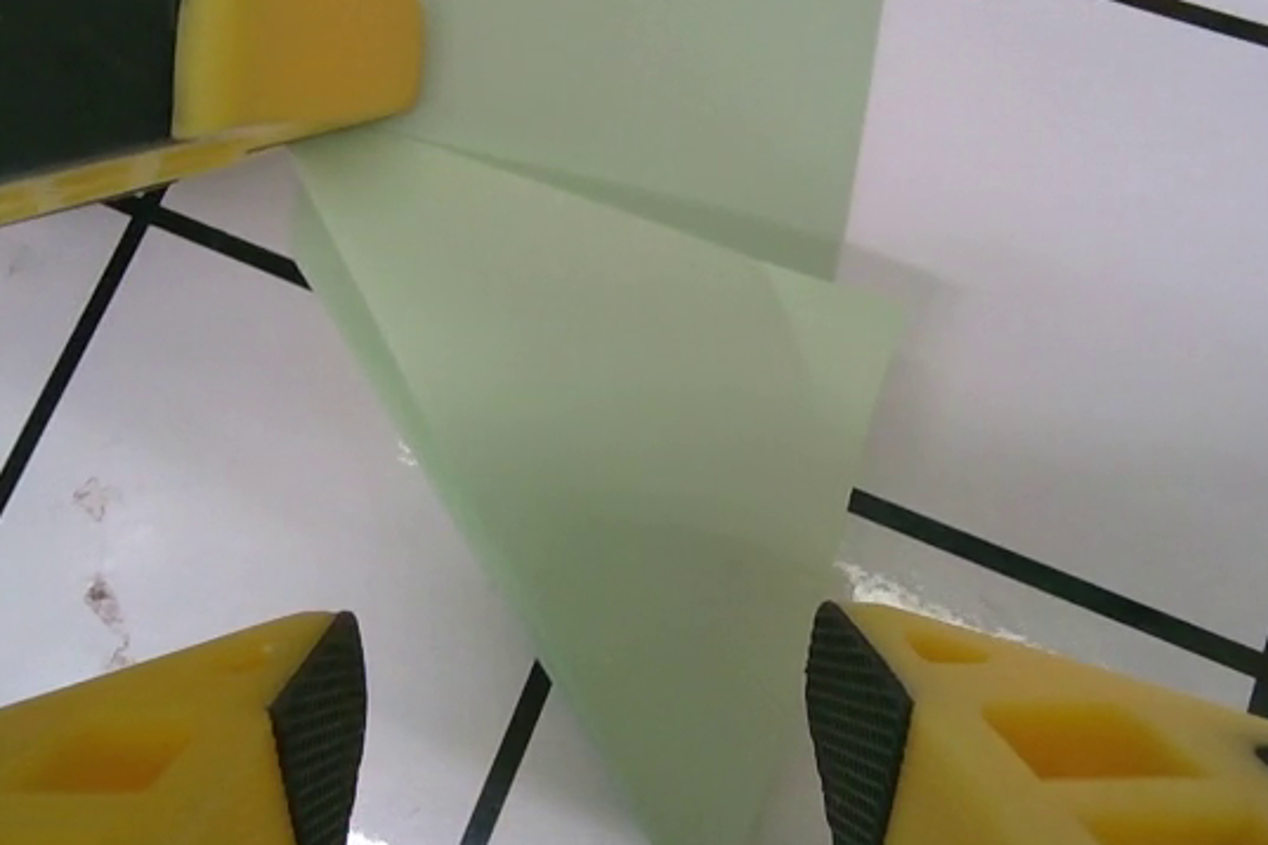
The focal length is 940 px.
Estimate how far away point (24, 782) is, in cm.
6.3
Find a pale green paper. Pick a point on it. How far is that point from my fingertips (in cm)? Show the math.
Where the fingertips would meet: at (586, 658), depth ≈ 9.3 cm
Pale green paper: at (631, 404), depth ≈ 15.3 cm
Forward = object depth − fingertip depth = 15.3 − 9.3 = 6.0 cm
Right of the fingertips ≈ 0.9 cm
Down from the fingertips ≈ -2.0 cm
Total distance = √(forward² + right² + down²) = √(6.0² + 0.9² + (-2.0)²) = 6.4 cm
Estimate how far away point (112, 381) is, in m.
0.166
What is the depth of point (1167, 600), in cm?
14.1
